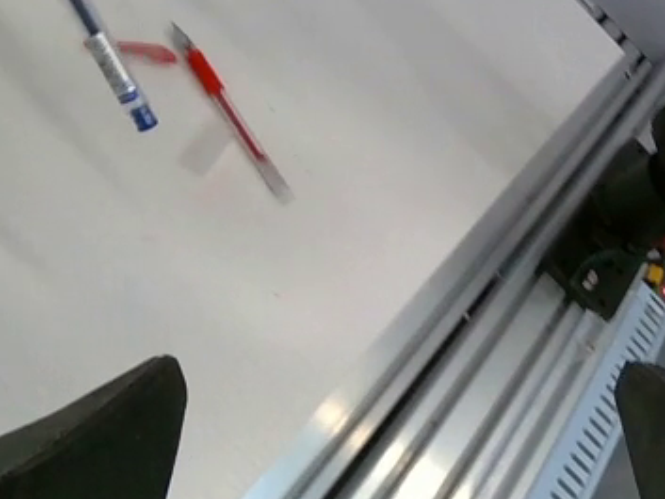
Can you estimate how far point (630, 100) is from point (10, 172)? [metres]
Answer: 0.560 m
If you stretched a string from point (490, 23) straight to point (566, 347), how long would it be? [metres]
Answer: 0.301 m
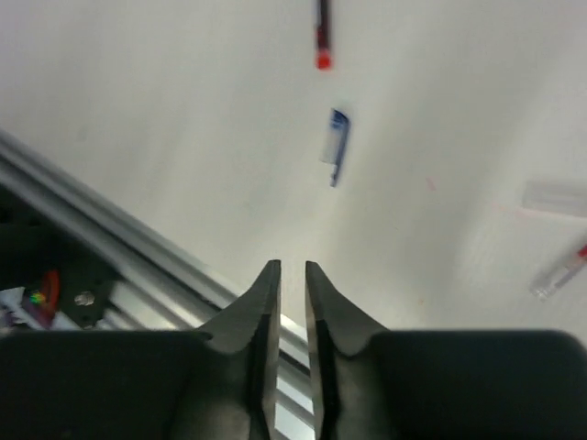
Can you estimate how far point (318, 345) is from point (242, 162)? [metres]
Answer: 0.215 m
If you stretched a string from point (24, 238) straight to point (107, 178), how long would it be? [metres]
Answer: 0.092 m
